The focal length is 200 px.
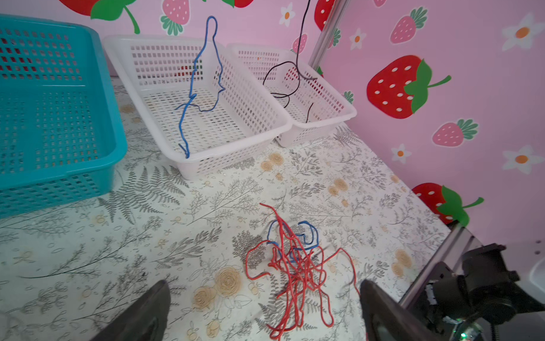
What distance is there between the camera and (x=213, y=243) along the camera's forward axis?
0.325 m

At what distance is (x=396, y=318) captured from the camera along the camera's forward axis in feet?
0.226

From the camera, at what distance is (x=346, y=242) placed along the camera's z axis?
0.417m

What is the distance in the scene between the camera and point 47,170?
20.8cm

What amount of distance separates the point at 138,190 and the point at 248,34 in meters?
0.548

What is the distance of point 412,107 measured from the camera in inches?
24.79

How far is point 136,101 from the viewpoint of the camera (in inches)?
12.31

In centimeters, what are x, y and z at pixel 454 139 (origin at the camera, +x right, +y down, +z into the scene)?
(50.3, -8.0, 56.8)

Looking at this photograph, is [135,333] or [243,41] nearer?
[135,333]

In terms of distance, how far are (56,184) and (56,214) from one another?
75 mm

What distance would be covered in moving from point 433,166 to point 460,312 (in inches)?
15.76

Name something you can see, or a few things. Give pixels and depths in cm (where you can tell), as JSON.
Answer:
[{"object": "teal basket", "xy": [114, 114], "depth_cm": 28.3}, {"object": "red cables", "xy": [295, 274]}, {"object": "dark blue cable", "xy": [314, 231]}, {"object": "loose blue cable", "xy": [193, 93]}]

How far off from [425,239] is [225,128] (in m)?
0.565

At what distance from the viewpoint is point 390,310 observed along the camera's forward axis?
72 millimetres

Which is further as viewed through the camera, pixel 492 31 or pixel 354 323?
pixel 492 31

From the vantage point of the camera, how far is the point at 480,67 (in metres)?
0.505

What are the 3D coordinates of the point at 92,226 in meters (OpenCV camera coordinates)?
(-0.264, 0.076, 0.280)

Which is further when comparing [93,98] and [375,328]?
[93,98]
